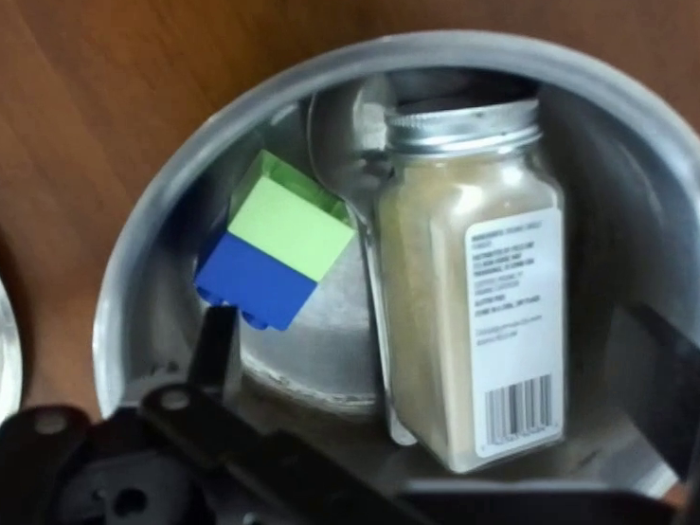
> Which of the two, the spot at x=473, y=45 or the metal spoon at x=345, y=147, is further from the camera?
metal spoon
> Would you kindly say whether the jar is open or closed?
The jar is closed, with its lid on.
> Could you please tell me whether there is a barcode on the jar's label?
Yes, there is a barcode on the jar's label.
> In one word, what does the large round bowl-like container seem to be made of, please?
Metal
